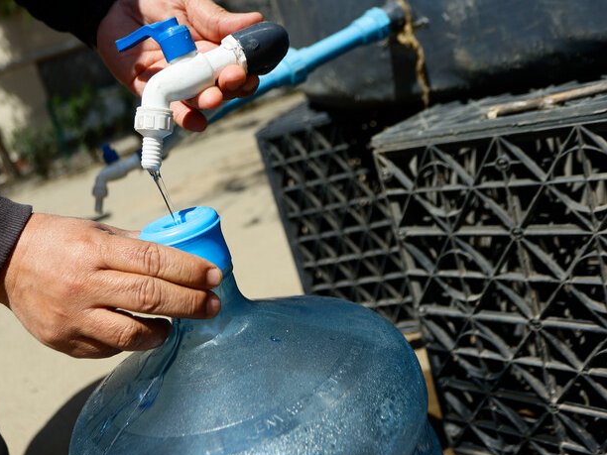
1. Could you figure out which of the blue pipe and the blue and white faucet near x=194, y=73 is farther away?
blue pipe
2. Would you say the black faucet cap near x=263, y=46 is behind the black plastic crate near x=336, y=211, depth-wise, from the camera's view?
no
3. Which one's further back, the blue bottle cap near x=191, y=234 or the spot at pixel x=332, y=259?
spot at pixel x=332, y=259
